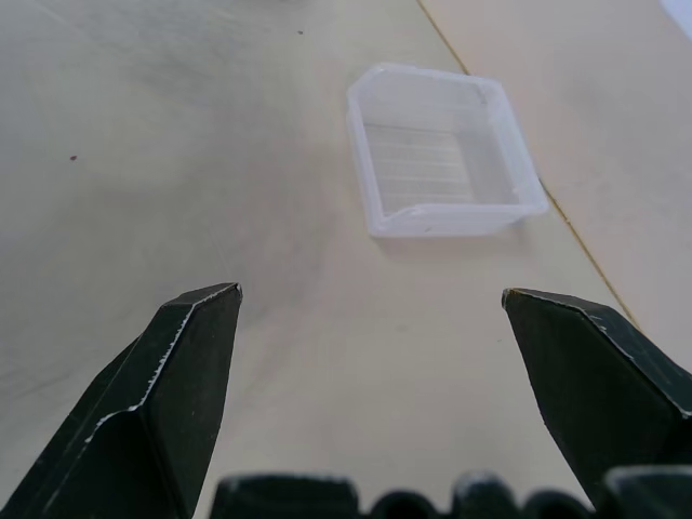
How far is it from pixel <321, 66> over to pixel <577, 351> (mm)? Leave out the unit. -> 261
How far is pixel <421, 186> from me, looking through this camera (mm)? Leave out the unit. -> 265
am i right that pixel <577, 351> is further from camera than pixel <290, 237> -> Nope.
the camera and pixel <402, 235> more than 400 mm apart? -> Nope.
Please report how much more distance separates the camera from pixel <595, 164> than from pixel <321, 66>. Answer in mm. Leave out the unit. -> 63
